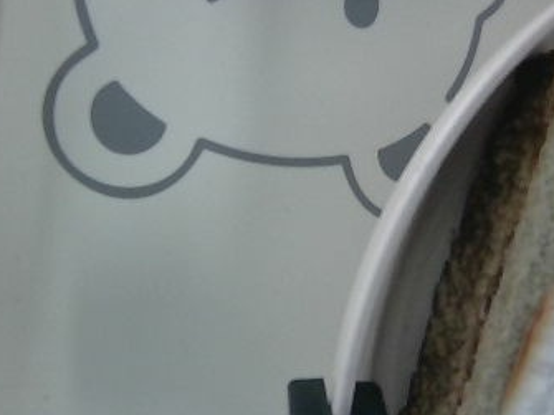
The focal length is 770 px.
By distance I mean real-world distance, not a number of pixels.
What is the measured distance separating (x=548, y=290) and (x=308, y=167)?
0.202ft

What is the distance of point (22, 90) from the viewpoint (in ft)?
0.545

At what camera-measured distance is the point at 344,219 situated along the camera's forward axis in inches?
7.49

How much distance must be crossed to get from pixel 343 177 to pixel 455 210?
0.121 ft

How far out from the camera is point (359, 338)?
0.152m

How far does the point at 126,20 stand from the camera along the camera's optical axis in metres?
0.171

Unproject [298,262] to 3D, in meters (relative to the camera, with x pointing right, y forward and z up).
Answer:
(0.005, 0.187, -0.013)

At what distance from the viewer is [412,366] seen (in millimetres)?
162

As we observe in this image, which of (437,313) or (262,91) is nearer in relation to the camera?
(437,313)

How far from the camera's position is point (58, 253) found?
17.0cm

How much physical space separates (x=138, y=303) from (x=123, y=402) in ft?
0.075

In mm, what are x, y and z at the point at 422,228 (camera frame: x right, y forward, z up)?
(30, 158, -4)

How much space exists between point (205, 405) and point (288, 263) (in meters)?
0.038

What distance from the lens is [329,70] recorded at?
0.186m

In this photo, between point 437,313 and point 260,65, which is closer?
point 437,313

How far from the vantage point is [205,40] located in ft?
0.579

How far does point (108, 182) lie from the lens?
17.3cm

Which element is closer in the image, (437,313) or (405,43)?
(437,313)

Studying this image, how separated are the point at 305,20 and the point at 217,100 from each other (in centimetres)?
2.9

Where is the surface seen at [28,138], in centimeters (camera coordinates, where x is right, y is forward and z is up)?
(-5.4, 16.7, 1.5)

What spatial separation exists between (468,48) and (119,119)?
91 mm
